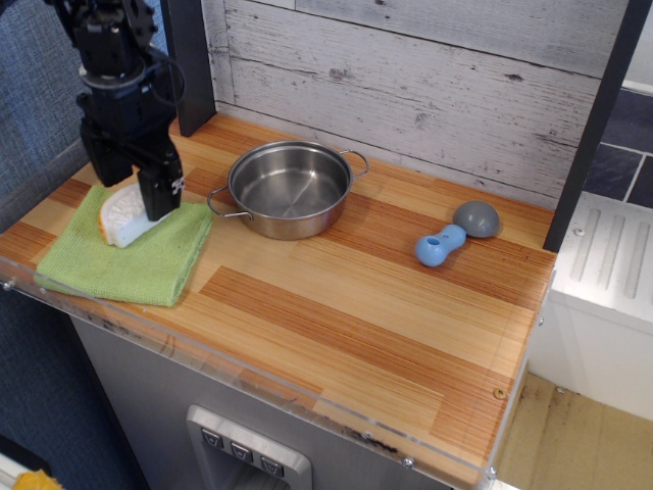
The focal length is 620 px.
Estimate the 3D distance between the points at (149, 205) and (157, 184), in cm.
2.5
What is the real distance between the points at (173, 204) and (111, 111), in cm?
8.6
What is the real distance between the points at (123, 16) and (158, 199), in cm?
12.1
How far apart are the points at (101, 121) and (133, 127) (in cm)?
2.6
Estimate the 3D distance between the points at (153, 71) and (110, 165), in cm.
10.1
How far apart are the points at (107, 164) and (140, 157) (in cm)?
5.0
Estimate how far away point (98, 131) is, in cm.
44.8
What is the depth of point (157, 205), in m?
0.436
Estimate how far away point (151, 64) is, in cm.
40.0
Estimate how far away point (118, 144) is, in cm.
43.9
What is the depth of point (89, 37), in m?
0.365
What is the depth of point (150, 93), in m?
0.409
